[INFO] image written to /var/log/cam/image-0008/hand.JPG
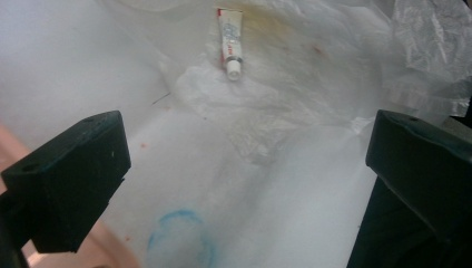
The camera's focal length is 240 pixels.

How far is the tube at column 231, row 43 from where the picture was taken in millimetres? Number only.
270
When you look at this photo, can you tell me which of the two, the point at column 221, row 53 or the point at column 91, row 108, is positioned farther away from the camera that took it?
point at column 221, row 53
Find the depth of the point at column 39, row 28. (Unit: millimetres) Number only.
252
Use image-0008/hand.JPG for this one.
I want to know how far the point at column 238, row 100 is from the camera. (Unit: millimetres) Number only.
245
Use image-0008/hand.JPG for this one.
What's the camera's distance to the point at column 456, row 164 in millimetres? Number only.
60
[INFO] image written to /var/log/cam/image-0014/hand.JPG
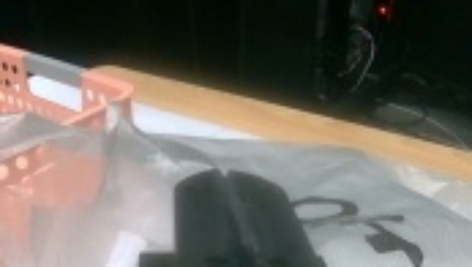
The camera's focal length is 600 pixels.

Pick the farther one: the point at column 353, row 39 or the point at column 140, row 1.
point at column 353, row 39
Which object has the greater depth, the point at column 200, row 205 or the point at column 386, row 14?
point at column 386, row 14
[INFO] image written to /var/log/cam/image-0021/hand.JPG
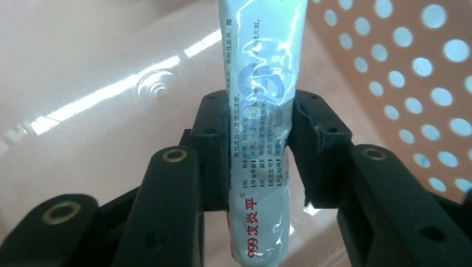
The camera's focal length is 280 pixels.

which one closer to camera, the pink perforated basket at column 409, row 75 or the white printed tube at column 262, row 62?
white printed tube
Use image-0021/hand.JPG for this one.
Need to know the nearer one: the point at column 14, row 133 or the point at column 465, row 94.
point at column 465, row 94
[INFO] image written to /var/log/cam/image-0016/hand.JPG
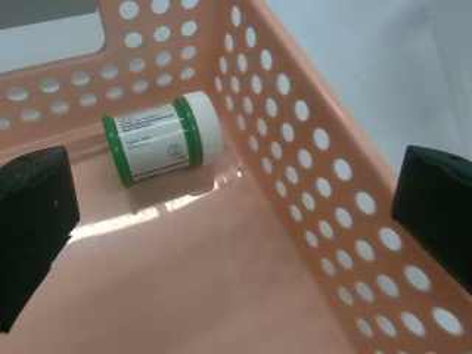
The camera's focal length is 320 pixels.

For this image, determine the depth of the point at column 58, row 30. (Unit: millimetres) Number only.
218
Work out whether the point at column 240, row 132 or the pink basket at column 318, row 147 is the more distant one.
point at column 240, row 132
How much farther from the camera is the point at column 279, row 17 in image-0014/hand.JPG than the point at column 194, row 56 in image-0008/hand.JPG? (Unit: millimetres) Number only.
1395
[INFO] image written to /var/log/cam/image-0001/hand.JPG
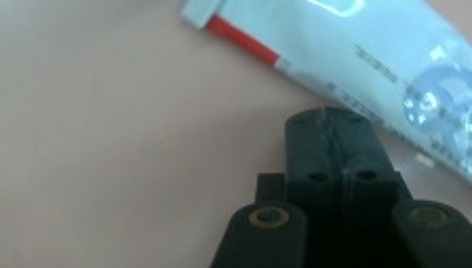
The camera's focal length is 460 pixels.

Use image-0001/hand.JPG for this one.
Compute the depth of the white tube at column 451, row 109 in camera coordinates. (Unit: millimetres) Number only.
98
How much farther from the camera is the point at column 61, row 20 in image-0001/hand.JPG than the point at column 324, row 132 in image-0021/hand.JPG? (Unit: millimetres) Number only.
28
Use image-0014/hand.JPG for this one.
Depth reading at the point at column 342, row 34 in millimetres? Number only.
2004
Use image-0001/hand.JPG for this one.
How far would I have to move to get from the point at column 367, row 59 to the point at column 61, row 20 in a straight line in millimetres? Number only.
65
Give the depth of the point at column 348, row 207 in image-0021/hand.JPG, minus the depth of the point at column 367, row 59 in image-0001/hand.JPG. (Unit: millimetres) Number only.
-24
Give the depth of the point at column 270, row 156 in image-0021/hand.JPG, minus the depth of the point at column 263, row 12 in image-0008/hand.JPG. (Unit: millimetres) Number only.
-246
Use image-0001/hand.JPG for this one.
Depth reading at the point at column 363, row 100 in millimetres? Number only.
95
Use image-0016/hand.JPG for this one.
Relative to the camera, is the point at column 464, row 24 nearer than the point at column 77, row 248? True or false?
False
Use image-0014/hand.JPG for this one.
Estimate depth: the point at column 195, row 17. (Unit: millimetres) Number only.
1615
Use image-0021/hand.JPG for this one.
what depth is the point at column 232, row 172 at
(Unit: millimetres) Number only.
93
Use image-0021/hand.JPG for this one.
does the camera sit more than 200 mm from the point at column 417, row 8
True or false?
False
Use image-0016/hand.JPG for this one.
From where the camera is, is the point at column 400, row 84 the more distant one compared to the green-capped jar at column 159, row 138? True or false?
True
